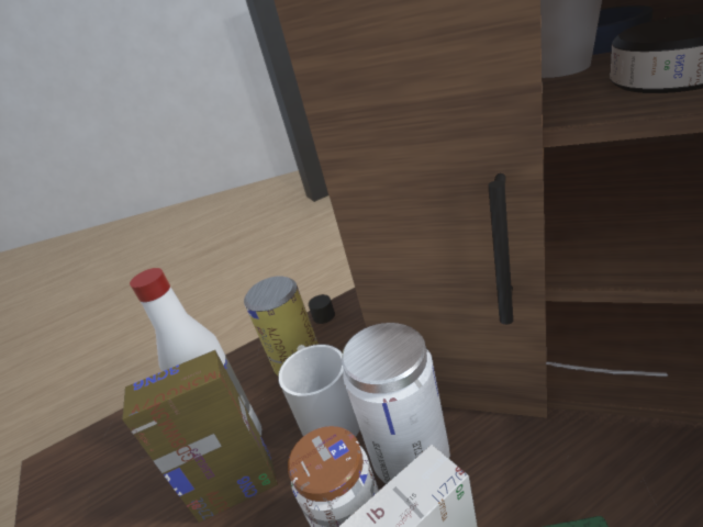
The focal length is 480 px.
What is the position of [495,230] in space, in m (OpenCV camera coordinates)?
(0.101, -0.024, 0.335)

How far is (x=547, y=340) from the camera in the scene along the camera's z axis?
0.549 metres

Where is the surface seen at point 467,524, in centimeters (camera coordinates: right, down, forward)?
(9.2, 20.8, 38.0)

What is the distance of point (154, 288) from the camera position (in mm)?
422

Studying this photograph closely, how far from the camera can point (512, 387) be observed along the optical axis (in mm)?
467

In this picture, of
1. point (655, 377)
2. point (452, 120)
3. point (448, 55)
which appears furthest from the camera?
point (655, 377)

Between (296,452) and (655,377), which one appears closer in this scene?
(296,452)

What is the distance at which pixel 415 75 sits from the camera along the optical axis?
325 millimetres

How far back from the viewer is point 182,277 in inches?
102.88

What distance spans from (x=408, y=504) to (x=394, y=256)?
0.196 m

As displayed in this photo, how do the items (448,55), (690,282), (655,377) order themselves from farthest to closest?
(655,377) → (690,282) → (448,55)

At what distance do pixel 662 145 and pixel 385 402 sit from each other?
0.476 metres

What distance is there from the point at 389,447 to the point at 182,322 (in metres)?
0.222

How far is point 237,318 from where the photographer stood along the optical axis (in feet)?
7.094

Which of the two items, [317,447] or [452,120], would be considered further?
[317,447]

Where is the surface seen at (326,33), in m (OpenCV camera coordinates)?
(-0.017, -0.158, 0.327)

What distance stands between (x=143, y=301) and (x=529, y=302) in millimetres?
339

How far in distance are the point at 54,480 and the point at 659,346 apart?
0.701 meters

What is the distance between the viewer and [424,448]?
1.369 feet

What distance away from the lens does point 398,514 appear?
0.342 metres

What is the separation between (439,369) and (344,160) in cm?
23.7

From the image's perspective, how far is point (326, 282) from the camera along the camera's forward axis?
2241mm

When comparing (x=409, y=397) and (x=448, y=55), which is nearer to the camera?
(x=448, y=55)
